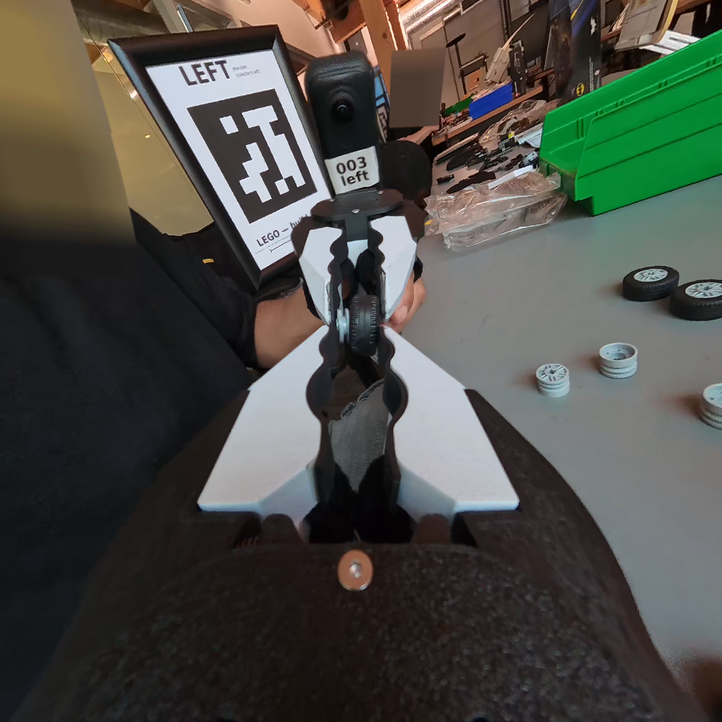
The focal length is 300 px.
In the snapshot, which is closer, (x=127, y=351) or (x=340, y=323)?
(x=340, y=323)

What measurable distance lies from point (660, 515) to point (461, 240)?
39.0 cm

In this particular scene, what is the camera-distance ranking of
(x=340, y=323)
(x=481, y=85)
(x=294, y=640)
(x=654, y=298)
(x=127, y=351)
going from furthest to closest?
(x=481, y=85) > (x=127, y=351) > (x=654, y=298) > (x=340, y=323) > (x=294, y=640)

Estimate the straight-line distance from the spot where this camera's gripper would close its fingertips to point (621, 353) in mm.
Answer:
168

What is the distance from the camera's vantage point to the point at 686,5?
2218 mm

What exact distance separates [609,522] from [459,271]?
32.8 cm

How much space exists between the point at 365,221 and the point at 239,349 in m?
0.280

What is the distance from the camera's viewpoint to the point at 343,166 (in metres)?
0.235

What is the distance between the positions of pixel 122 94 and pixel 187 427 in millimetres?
2662

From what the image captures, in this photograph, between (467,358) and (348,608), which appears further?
(467,358)

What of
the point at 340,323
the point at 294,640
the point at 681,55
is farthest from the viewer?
the point at 681,55

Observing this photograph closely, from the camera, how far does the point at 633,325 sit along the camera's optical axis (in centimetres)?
21.4

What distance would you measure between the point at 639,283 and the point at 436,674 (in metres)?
0.286

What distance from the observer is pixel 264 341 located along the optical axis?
1.427 feet

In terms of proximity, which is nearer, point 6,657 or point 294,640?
point 294,640

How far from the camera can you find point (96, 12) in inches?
91.98

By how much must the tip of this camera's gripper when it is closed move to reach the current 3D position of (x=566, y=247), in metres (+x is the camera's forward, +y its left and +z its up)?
(0.182, -0.227, 0.110)

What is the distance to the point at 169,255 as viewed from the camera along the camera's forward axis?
35.5cm

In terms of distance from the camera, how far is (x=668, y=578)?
0.115 m

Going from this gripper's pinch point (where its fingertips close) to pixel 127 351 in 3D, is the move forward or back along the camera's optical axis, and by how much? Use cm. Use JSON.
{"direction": "forward", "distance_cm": 10.6}

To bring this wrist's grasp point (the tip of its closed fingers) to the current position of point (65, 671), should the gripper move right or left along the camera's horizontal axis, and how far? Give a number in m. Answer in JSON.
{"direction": "left", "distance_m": 0.041}

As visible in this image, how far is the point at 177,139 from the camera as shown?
1.293ft

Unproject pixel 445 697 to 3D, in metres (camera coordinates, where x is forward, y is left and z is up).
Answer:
(0.038, -0.010, -0.042)

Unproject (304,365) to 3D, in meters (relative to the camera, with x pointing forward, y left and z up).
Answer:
(0.105, 0.020, -0.002)

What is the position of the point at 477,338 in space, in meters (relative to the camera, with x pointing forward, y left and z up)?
(0.277, -0.107, 0.020)

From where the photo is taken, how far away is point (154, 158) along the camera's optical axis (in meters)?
2.013

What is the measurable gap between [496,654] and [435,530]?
1.9cm
